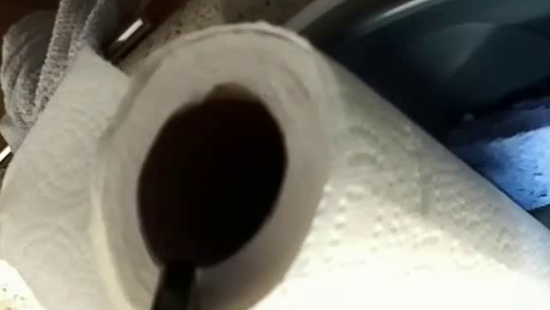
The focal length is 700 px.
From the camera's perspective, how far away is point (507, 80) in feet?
1.113

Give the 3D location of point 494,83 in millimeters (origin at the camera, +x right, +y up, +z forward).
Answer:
(105, 34, 341)

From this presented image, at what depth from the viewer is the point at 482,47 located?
1.094ft

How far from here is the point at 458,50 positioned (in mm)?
334

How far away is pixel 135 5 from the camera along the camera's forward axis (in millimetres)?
478

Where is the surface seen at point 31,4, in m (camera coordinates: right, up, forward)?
(-0.364, 0.224, 1.066)

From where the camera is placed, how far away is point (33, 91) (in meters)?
0.459

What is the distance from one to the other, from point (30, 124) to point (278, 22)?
20.3 cm

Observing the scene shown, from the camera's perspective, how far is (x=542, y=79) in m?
0.335

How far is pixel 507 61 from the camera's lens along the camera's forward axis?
33.5 centimetres

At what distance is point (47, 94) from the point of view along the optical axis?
44.5 centimetres

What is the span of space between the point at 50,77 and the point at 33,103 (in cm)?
2.5
